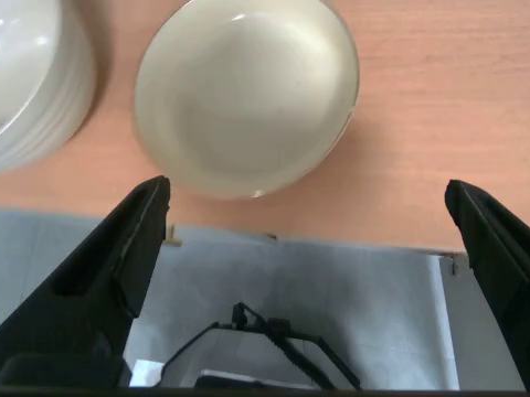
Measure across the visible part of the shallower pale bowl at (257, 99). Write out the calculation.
Physical size ≈ 14.6 cm
Endpoints: (135, 99), (356, 99)
Apparent size = 356 - 135 = 221 px
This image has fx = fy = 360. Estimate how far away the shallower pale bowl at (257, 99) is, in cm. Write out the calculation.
Distance from the camera = focal length × physical size / apparent size = 360 × 14.6 / 221 = 23.8 cm
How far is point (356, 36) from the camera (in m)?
0.255
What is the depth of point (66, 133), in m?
0.243
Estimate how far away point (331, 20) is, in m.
0.236
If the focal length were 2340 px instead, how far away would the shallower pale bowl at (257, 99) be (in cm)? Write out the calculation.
Distance from the camera = focal length × physical size / apparent size = 2340 × 14.6 / 221 = 154.6 cm
